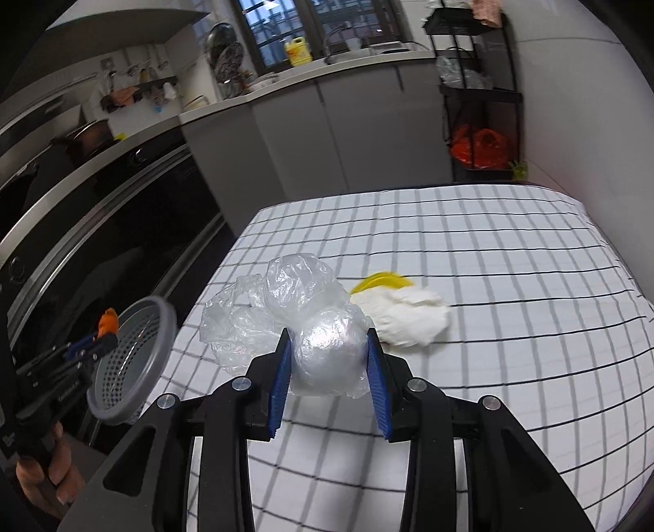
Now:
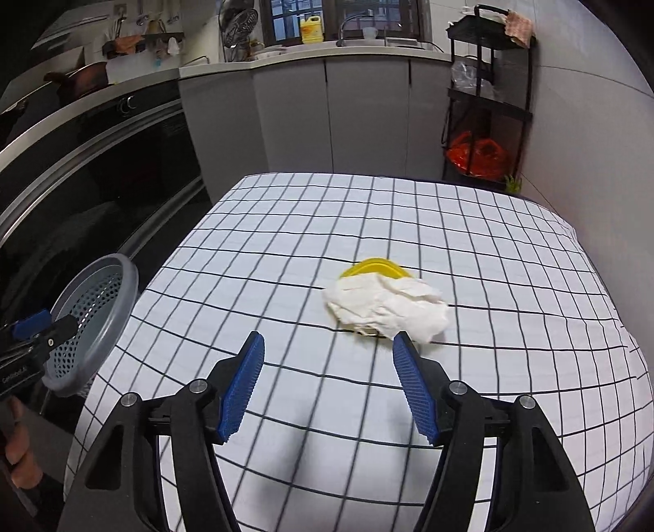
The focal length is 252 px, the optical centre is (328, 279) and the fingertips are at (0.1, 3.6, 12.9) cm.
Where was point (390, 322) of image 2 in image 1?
[392, 329]
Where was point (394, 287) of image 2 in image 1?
[395, 297]
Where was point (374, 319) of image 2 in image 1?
[378, 328]
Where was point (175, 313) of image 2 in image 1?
[211, 343]
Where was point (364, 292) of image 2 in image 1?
[369, 306]
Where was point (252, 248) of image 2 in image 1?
[274, 278]
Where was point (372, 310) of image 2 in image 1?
[375, 321]
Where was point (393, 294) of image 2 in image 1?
[394, 303]
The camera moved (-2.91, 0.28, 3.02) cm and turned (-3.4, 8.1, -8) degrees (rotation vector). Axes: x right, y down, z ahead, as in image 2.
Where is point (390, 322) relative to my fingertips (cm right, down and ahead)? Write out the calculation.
Same point in image 1: (392, 329)
Lens distortion: small
Corrected for the turn = (392, 329) rotated by (3.4, -8.1, 8) degrees = (349, 318)
Shift in x = 349 − 390 = -41 px
Pixels from centre = 349 − 328 = 21 px
Depth = (focal length × move right − pixels from centre × move ahead) ÷ shift = (252 × (-2.91) − 21 × 3.02) ÷ (-41) = (-733.32 − 63.42) ÷ (-41) = -796.74 ÷ (-41) = 19.4 cm
Right of the camera ≈ 4.9 cm
Down from the camera ≈ 3.5 cm
Offset = (right, down, depth) − fingertips = (4.9, 3.5, 19.4) − (0.1, 3.6, 12.9) = (4.8, -0.1, 6.5) cm
Between the fingers? no
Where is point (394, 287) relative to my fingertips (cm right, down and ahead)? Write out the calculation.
Same point in image 1: (395, 297)
Lens distortion: small
Corrected for the turn = (395, 297) rotated by (3.4, -8.1, 8) degrees = (356, 288)
Shift in x = 356 − 394 = -38 px
Pixels from centre = 356 − 328 = 28 px
Depth = (focal length × move right − pixels from centre × move ahead) ÷ shift = (252 × (-2.91) − 28 × 3.02) ÷ (-38) = (-733.32 − 84.56) ÷ (-38) = -817.88 ÷ (-38) = 21.5 cm
Right of the camera ≈ 5.8 cm
Down from the camera ≈ 0.7 cm
Offset = (right, down, depth) − fingertips = (5.8, 0.7, 21.5) − (0.1, 3.6, 12.9) = (5.7, -2.9, 8.6) cm
Between the fingers? no
